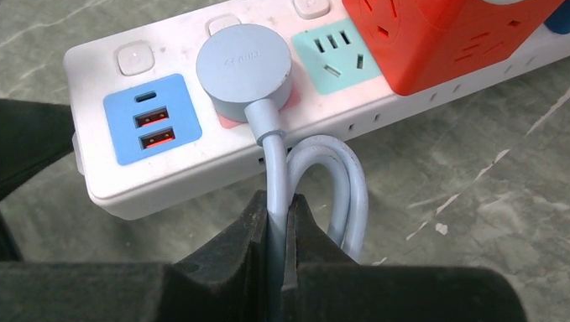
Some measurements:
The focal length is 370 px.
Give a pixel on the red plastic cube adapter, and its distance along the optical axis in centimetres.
(x=413, y=14), 11.8 cm

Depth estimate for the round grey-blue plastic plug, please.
About 13.4 cm.

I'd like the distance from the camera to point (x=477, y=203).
About 21.2 cm.

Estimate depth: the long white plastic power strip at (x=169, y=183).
About 14.1 cm.

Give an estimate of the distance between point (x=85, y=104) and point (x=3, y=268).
About 13.4 cm.

